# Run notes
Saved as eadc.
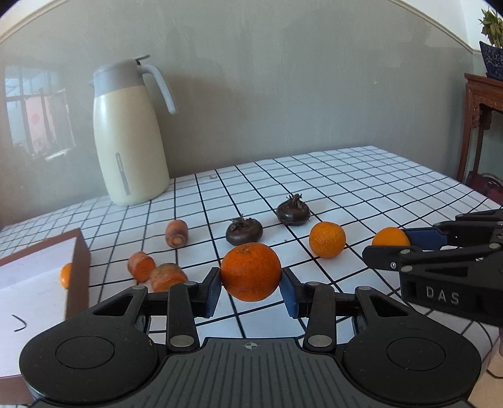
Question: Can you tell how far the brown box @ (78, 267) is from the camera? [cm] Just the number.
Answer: 21

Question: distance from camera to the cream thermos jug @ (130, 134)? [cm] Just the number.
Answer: 35

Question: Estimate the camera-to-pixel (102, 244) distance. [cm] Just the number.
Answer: 30

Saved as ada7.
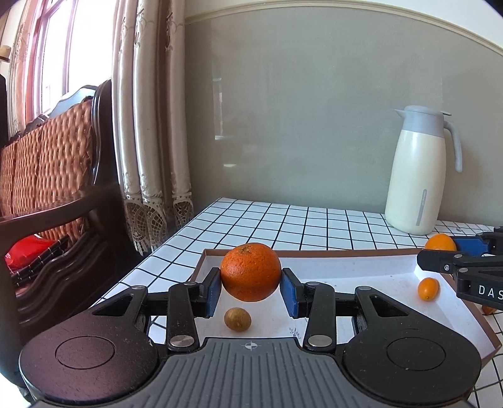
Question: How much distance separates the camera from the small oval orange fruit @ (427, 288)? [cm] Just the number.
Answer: 24

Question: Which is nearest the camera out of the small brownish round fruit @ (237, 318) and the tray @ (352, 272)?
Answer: small brownish round fruit

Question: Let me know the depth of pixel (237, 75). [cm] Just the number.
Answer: 53

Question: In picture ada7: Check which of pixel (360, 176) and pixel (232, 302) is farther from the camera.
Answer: pixel (360, 176)

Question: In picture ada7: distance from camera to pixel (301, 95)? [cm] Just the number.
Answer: 51

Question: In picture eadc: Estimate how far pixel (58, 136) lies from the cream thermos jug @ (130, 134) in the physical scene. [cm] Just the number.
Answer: 26

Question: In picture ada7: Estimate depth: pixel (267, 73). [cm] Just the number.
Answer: 51

